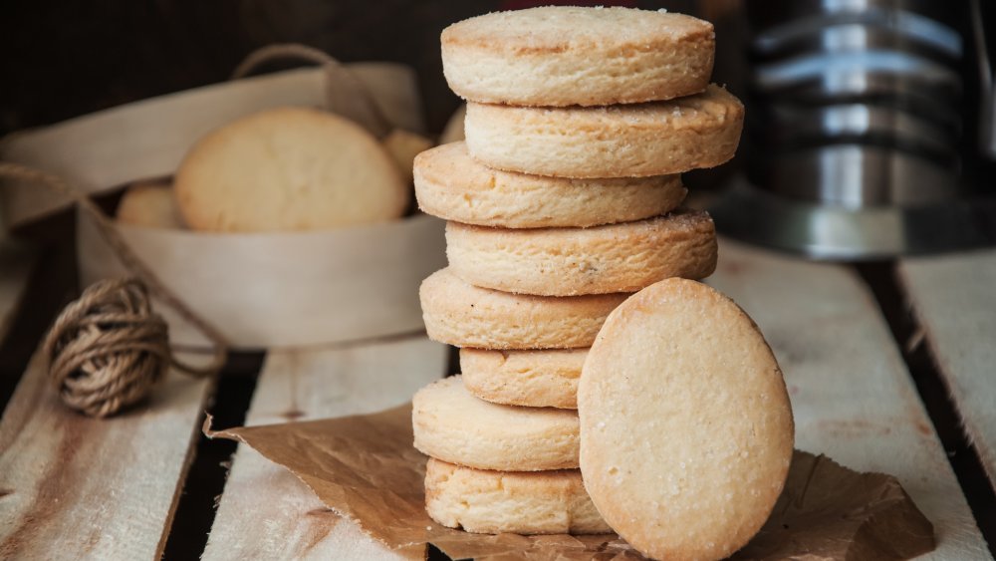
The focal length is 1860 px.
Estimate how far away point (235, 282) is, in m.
0.551
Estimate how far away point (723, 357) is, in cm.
40.3
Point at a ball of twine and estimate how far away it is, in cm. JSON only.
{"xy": [108, 348], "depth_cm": 49.4}
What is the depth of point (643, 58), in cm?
40.0
